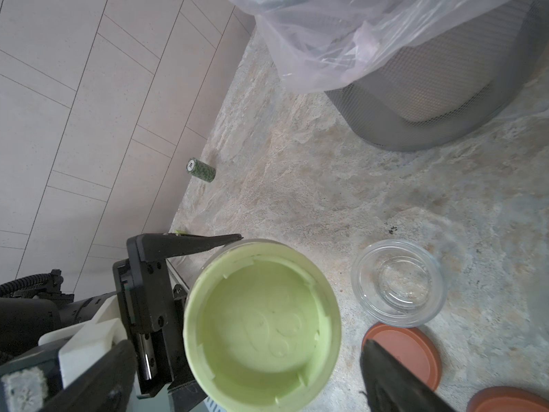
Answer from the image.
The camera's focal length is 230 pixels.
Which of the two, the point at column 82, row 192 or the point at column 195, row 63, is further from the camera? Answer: The point at column 195, row 63.
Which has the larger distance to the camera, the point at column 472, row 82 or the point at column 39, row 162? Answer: The point at column 39, row 162.
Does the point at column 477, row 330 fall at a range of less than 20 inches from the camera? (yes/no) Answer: Yes.
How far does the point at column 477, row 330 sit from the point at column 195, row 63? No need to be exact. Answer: ~30 inches.
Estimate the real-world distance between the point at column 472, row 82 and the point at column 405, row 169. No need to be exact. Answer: ~4 inches.
